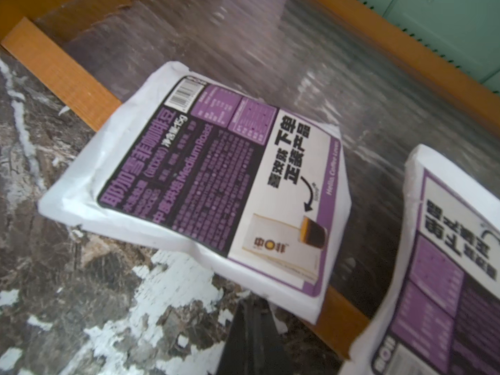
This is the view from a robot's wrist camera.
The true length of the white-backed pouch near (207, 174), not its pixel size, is 11.7 cm.
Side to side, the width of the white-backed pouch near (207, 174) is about 7.7 cm.
